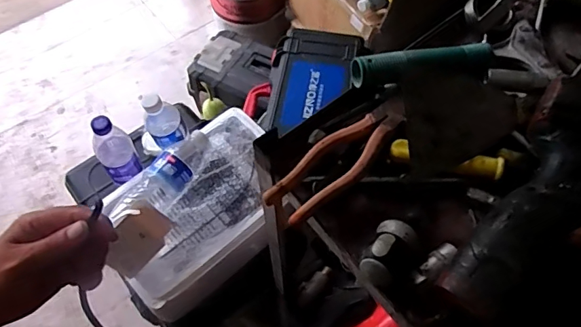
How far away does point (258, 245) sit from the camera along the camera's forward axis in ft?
2.764

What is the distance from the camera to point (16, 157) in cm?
163.9

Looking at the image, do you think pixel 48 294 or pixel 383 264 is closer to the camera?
pixel 383 264

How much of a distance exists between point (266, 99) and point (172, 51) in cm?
84.3

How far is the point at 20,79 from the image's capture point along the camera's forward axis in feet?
6.025

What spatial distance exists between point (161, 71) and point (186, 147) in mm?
1069

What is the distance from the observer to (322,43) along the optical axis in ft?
3.681

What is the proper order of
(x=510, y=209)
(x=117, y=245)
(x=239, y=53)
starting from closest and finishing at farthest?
(x=510, y=209), (x=117, y=245), (x=239, y=53)

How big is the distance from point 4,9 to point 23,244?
7.024 ft

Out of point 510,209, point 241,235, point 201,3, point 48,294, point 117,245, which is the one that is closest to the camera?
point 510,209

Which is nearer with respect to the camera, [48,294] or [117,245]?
[48,294]

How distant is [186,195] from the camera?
30.83 inches

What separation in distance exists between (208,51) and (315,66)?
605 millimetres

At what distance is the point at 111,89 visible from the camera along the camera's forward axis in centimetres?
176.4

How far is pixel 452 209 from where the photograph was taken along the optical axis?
16.20 inches

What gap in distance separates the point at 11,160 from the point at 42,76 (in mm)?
393

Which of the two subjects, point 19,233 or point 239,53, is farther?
point 239,53

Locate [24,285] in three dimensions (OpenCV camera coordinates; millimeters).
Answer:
(-207, 95, 373)

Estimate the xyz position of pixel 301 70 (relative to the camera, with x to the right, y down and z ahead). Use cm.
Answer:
(2.6, -21.5, 110.8)

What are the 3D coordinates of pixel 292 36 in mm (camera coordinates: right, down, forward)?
(4, -304, 1145)

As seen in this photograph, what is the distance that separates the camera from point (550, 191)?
34.4 centimetres

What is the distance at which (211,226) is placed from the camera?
0.775m

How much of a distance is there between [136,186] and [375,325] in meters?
0.439
